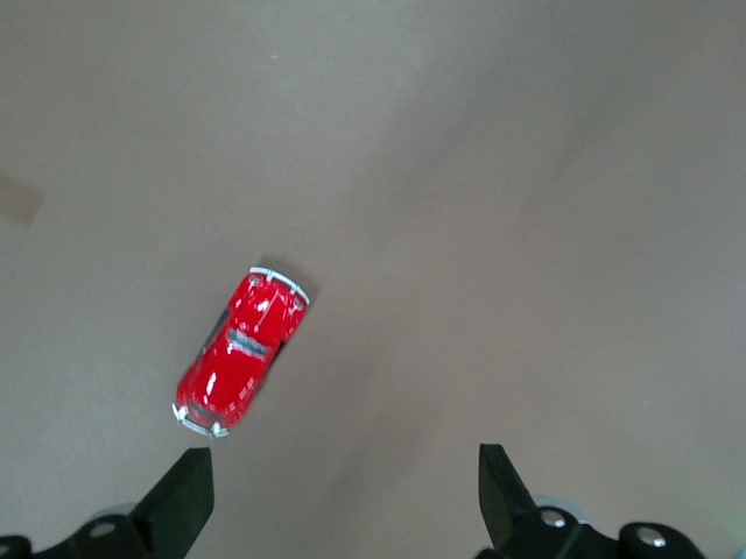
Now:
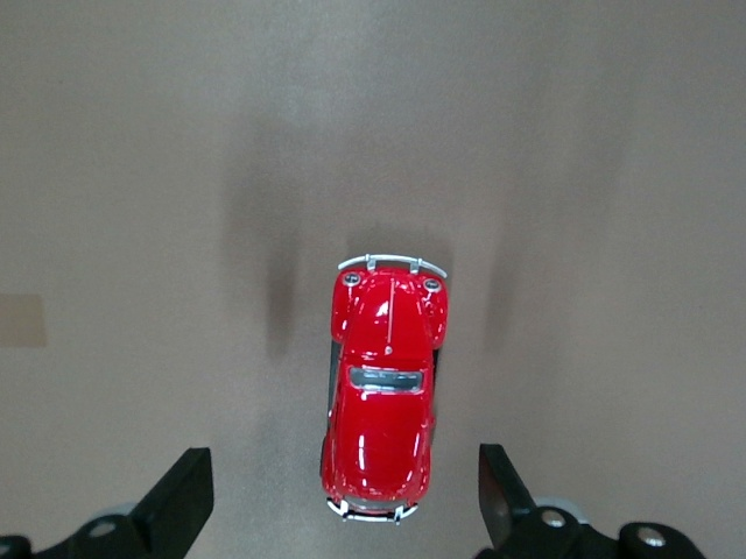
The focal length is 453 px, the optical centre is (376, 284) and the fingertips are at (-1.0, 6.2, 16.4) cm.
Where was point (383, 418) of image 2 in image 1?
[234, 367]
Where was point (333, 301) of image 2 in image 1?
[238, 287]
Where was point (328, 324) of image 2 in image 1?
[227, 298]
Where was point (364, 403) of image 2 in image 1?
[227, 353]
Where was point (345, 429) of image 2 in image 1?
[209, 364]
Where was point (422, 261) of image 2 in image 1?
[298, 288]
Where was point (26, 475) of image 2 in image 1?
out of view
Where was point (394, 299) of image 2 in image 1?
[273, 303]
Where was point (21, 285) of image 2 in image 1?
[34, 179]
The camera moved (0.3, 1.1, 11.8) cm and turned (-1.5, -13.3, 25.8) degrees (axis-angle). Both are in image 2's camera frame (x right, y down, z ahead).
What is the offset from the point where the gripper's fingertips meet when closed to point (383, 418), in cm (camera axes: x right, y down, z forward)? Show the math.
Same point in image 1: (234, 367)
Lens distortion: small
Without the rotation = (234, 367) rotated by (1.5, 13.3, -25.8) degrees = (386, 381)
Parallax in y = 381 - 418 = -37 px
Pixels from centre = 381 - 284 = 97 px
Depth = (focal length × move down - pixels from centre × move ahead) / parallax = (453 × 1.1 - 97 × 11.8) / (-37) = (498.3 - 1144.6) / (-37) = -646.3 / (-37) = 17.5 cm
Right of the camera = (x - centre x) × depth / focal length = (383 - 376) × 17.5 / 453 = 0.3 cm
Down from the camera = (y - centre y) × depth / focal length = (418 - 284) × 17.5 / 453 = 5.2 cm
Offset = (right, down, depth) - fingertips = (0.3, 5.2, 17.5) - (-1.0, 6.2, 16.4) = (1.3, -1.0, 1.1) cm
Would the fingertips close on that exact spot? maybe
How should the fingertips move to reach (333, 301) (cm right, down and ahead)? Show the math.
Same point in image 1: (238, 287)
Lens distortion: small, but the point shifts too little to triangulate reliably
Depth by eye ≈ 17.8 cm
Right of the camera = (x - centre x) × depth / focal length = (333 - 376) × 17.8 / 453 = -1.7 cm
Down from the camera = (y - centre y) × depth / focal length = (301 - 284) × 17.8 / 453 = 0.7 cm
Offset = (right, down, depth) - fingertips = (-1.7, 0.7, 17.8) - (-1.0, 6.2, 16.4) = (-0.7, -5.5, 1.4) cm
Would the fingertips close on that exact spot? no
